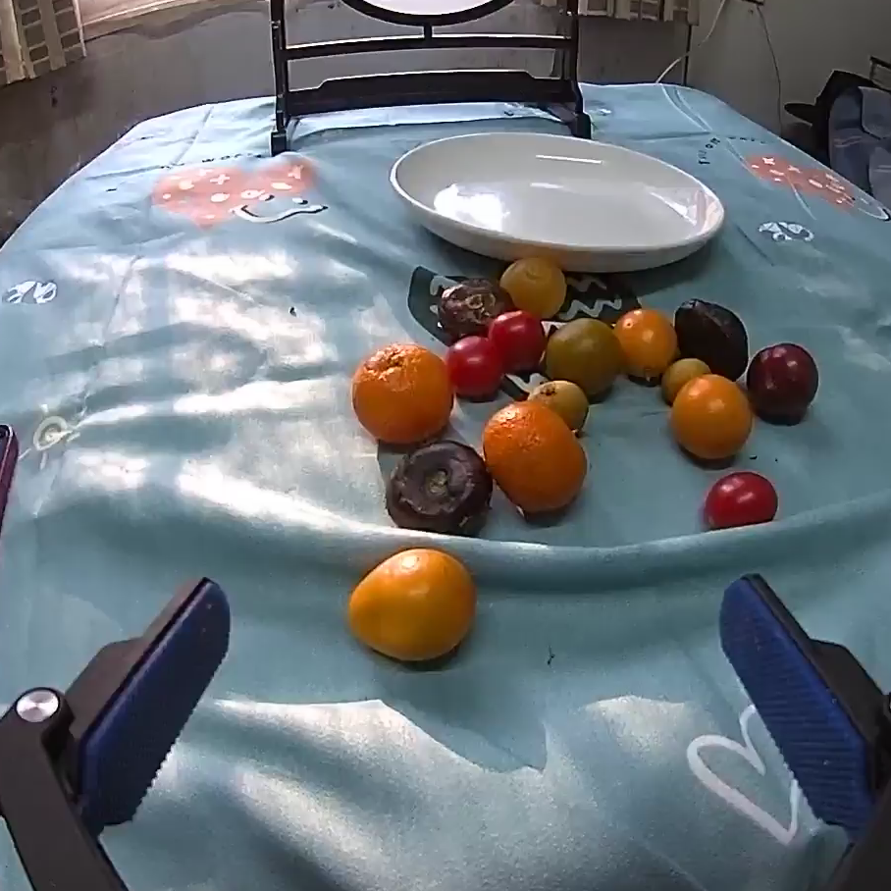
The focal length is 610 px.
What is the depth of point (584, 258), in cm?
35.4
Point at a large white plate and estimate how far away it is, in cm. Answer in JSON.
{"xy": [573, 202], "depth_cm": 47.7}
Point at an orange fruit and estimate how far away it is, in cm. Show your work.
Position in the image: (399, 384)
Edges: (402, 342), (402, 444)
Apparent size = 444 − 342 = 102 px
Physical size ≈ 4.5 cm
Distance from the camera = focal length × physical size ÷ apparent size = 610 × 4.5 ÷ 102 = 26.9 cm
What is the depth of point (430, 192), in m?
0.46
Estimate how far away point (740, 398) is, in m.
0.26
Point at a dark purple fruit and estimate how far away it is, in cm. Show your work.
Position in the image: (437, 490)
Edges: (389, 479), (492, 492)
Apparent size = √((492 − 389)² + (492 − 479)²) = 104 px
Physical size ≈ 4.1 cm
Distance from the camera = focal length × physical size ÷ apparent size = 610 × 4.1 ÷ 104 = 24.0 cm
